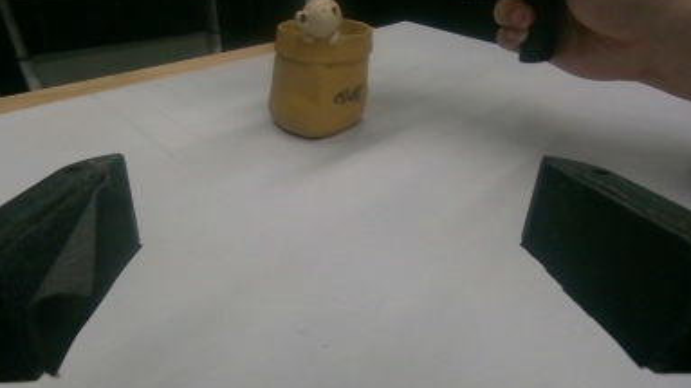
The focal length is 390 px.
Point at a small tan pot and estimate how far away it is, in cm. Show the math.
Pixel: (320, 85)
Edges: (314, 138), (322, 42)
Span in pixels = sqrt((322 - 314)^2 + (138 - 42)^2) = 96 px
Physical span: about 9.5 cm
Depth = focal length * physical span / span in pixels = 390 * 9.5 / 96 = 38.6 cm
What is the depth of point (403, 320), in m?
0.241
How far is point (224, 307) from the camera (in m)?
0.243
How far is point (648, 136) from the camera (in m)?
0.456
